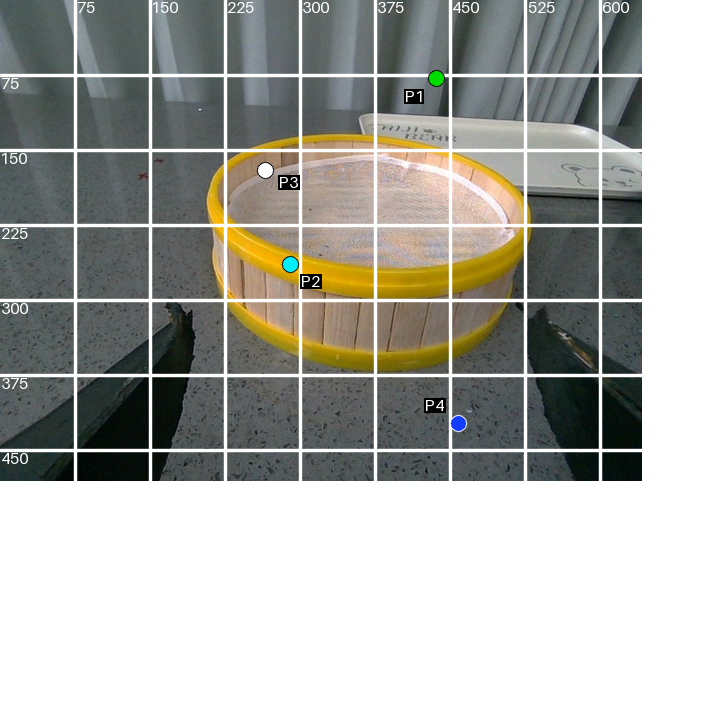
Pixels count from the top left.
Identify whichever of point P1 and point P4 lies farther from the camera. point P1
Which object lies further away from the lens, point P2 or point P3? point P3
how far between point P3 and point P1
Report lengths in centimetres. 48.7
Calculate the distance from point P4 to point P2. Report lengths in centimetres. 11.4
